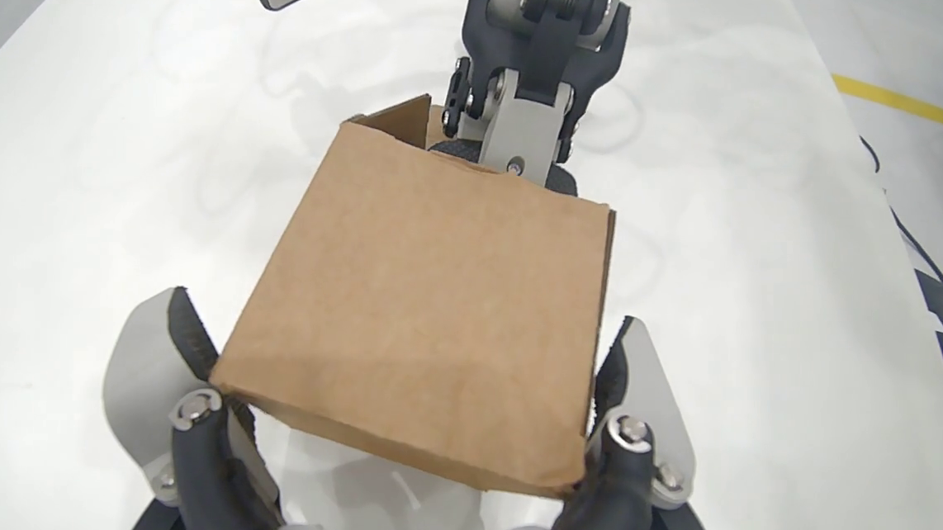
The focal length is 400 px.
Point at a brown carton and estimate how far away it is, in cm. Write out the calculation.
Pixel: (444, 246)
Edges: (275, 247), (592, 373)
Apparent size = √((592 − 275)² + (373 − 247)²) = 341 px
Physical size ≈ 8.7 cm
Depth = focal length × physical size / apparent size = 400 × 8.7 / 341 = 10.2 cm
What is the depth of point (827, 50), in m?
1.307
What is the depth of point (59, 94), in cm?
21.4
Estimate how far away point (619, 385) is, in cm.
9.7
